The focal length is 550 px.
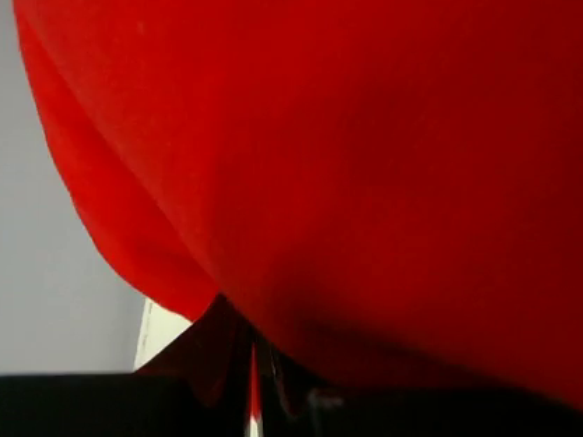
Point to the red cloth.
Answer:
[389, 83]

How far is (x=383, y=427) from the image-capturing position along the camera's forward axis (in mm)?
32

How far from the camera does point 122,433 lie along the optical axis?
0.031 metres

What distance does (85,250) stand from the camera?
48.7cm

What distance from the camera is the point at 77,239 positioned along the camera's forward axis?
1.546 feet

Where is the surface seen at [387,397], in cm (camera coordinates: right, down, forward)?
(0.6, 1.1, 3.4)

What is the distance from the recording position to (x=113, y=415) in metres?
0.032

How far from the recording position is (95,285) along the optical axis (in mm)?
527

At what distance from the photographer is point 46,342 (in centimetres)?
57.1

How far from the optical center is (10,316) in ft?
1.667

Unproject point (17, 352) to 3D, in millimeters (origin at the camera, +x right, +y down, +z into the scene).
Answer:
(-289, 142, 563)

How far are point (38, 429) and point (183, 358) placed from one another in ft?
0.179
